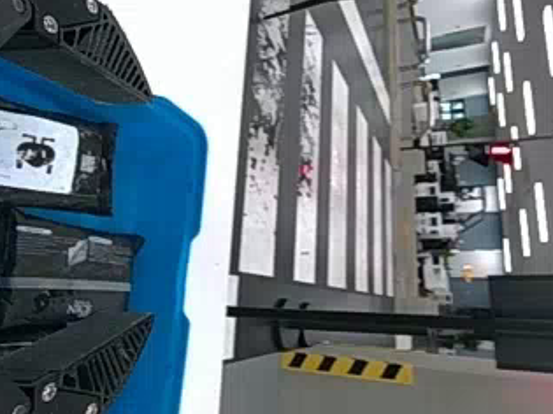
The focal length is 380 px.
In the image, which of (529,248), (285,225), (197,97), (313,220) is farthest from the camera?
(529,248)

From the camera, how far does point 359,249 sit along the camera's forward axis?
4.249m

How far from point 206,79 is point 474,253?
21.324ft

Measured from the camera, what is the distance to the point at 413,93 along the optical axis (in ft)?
20.736

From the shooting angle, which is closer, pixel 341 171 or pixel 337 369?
pixel 337 369

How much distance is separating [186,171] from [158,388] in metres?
0.214

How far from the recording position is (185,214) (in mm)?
397

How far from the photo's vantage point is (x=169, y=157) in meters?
0.416

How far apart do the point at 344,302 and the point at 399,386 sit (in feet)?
5.261

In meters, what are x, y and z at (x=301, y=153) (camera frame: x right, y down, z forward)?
(0.189, -0.410, 2.911)

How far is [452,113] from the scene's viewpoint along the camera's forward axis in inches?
249.26

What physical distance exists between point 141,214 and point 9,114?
16.0cm

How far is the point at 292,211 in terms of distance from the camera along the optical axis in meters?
2.695

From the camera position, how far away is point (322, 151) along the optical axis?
332.1 centimetres

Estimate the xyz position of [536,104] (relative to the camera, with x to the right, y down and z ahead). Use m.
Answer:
(3.649, -1.446, 5.180)

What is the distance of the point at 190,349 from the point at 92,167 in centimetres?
27.2

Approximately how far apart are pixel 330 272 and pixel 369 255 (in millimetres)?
1405

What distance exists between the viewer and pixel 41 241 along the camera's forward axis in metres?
0.295

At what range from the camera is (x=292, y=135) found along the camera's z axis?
277.0cm

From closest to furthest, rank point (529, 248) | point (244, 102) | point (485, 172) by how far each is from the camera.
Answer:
1. point (244, 102)
2. point (529, 248)
3. point (485, 172)

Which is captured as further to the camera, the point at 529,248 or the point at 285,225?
the point at 529,248

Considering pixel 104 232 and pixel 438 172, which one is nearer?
pixel 104 232

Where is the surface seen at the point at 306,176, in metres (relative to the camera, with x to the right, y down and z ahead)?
(0.235, -0.241, 2.983)
